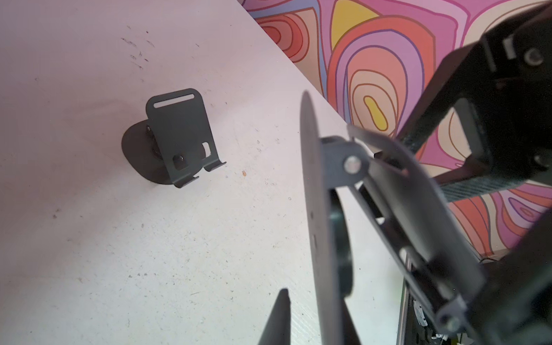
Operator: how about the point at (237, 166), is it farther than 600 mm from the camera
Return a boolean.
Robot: False
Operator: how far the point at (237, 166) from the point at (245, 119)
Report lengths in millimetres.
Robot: 87 mm
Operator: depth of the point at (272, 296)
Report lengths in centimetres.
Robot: 28 cm
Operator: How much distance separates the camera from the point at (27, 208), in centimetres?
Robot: 21 cm
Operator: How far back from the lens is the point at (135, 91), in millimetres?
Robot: 309 mm
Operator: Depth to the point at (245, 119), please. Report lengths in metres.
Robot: 0.38 m
